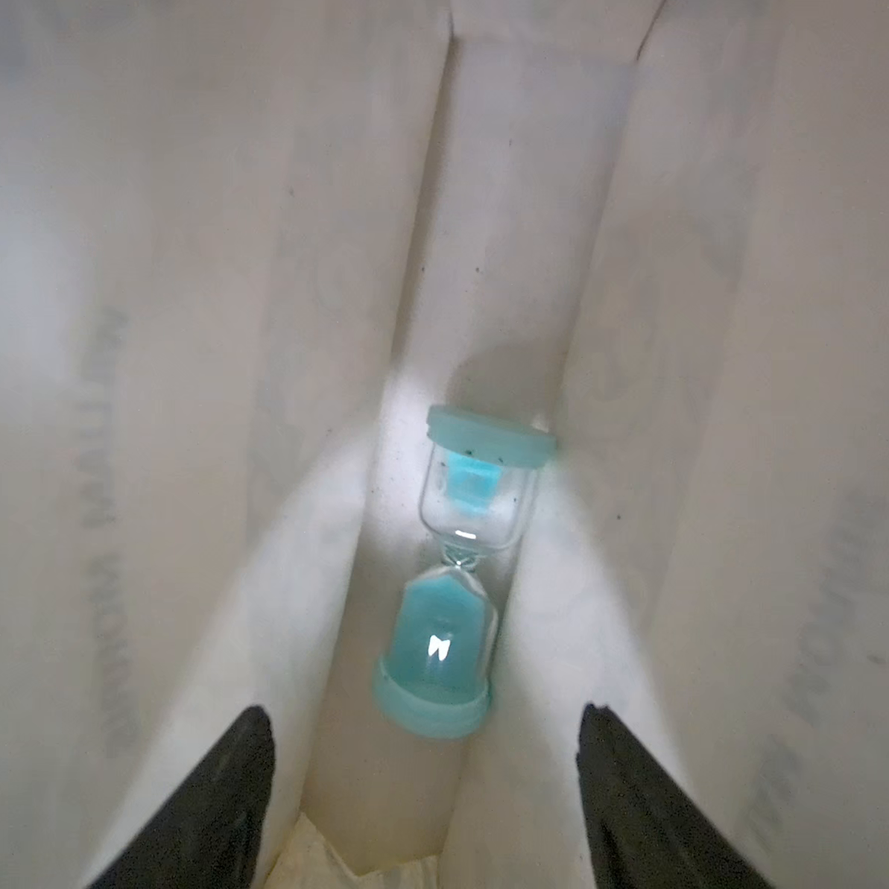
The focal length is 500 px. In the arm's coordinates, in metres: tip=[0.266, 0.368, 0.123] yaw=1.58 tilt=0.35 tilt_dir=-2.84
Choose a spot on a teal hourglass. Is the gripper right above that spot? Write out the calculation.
Teal hourglass: pixel (462, 567)
Spot straight below the gripper: (475, 552)
Offset right in the image ≈ -0.005 m
Offset up in the image ≈ -0.006 m
Image right, in the arm's axes = (cos(yaw), sin(yaw)) = (cos(1.58), sin(1.58)) = (-0.009, 1.000)
Image up, in the arm's axes = (-sin(yaw), cos(yaw)) = (-1.000, -0.009)
Move = offset right × image right + offset up × image up = -0.005 × (-0.009, 1.000) + (-0.006) × (-1.000, -0.009) = (0.006, -0.005) m
New position = tip + move = (0.266, 0.368) + (0.006, -0.005) = (0.272, 0.363) m
Distance to move = √(0.006² + (-0.005)²) = 0.008 m
Lined up (within 0.02 m)? 0.008 < 0.02, so yes
